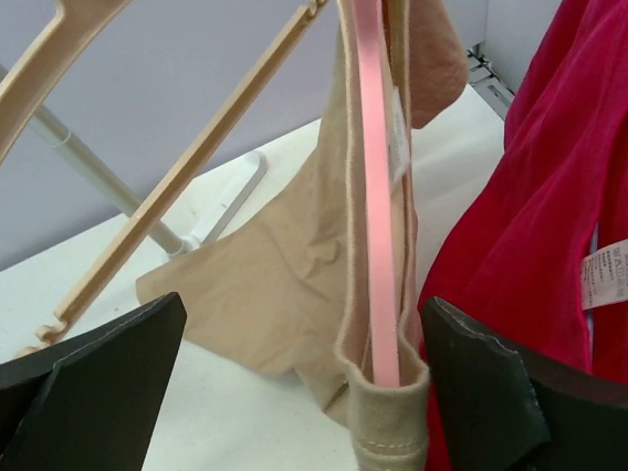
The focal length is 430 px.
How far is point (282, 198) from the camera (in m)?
0.592
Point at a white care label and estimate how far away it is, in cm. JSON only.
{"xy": [610, 270], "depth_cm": 17.6}
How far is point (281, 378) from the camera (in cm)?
49.5
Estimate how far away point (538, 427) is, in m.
0.073
